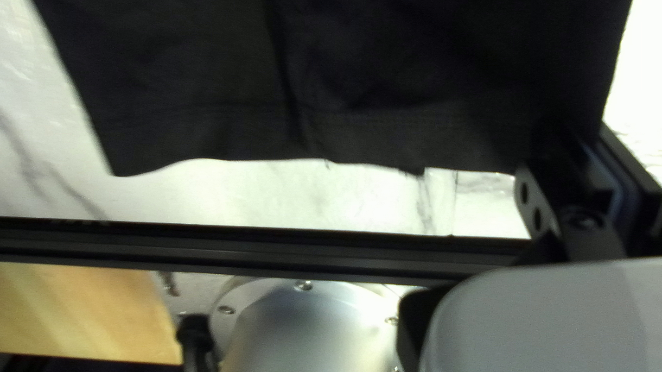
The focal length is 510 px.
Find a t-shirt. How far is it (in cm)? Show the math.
Pixel: (361, 54)
Edge pixels: (51, 36), (621, 36)
Size in pixels = 621 − 51 = 570 px
Physical size ≈ 19.2 cm
Depth = focal length × physical size / size in pixels = 510 × 19.2 / 570 = 17.2 cm
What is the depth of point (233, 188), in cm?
24.4
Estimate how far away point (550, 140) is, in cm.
14.4
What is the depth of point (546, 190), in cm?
13.2
